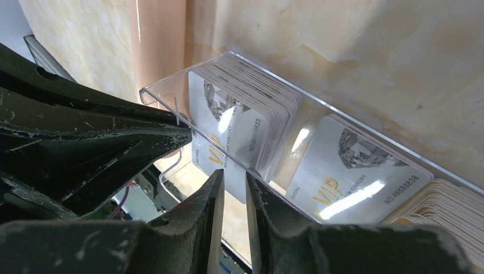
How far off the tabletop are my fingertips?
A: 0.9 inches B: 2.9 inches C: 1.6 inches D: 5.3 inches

C

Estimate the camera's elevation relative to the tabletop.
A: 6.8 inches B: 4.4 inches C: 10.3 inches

B

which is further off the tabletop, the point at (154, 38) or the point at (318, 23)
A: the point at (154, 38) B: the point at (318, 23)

A

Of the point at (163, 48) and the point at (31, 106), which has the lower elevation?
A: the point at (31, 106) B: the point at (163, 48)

B

